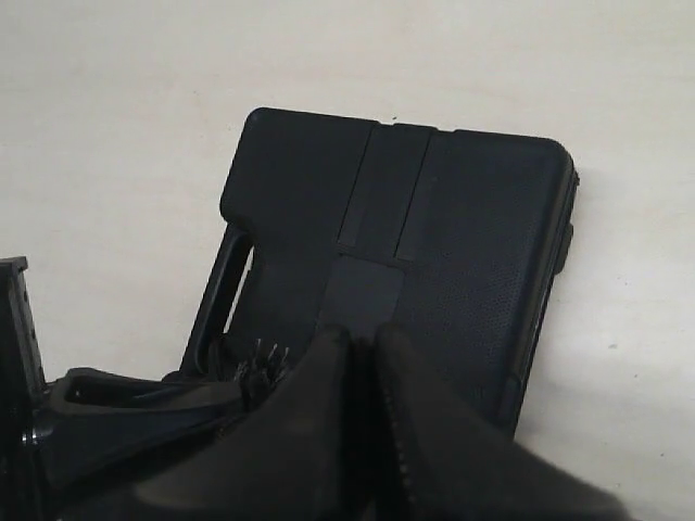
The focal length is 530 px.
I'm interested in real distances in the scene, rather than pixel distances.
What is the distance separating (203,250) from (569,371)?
277 millimetres

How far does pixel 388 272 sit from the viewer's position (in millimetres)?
287

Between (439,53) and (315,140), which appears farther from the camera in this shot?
(439,53)

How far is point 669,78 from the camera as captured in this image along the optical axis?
30.4 centimetres

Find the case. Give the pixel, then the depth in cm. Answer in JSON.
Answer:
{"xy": [456, 217], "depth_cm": 27.7}

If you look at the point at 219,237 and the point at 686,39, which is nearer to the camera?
the point at 686,39

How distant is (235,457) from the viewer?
6.5cm

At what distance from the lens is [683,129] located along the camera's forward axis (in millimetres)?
295

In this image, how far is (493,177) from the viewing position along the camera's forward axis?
273mm

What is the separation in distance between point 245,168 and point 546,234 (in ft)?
0.624

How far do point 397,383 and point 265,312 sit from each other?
0.775ft

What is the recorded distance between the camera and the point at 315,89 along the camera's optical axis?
41.5cm

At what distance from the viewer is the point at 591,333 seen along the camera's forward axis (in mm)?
294

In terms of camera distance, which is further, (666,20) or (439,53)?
(439,53)

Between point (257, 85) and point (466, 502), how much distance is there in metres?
0.427

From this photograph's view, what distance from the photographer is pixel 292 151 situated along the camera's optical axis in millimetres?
334

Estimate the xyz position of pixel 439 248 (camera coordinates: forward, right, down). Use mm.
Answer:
(278, 48, 4)

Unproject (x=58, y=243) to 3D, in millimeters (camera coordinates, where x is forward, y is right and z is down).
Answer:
(510, -272, 4)
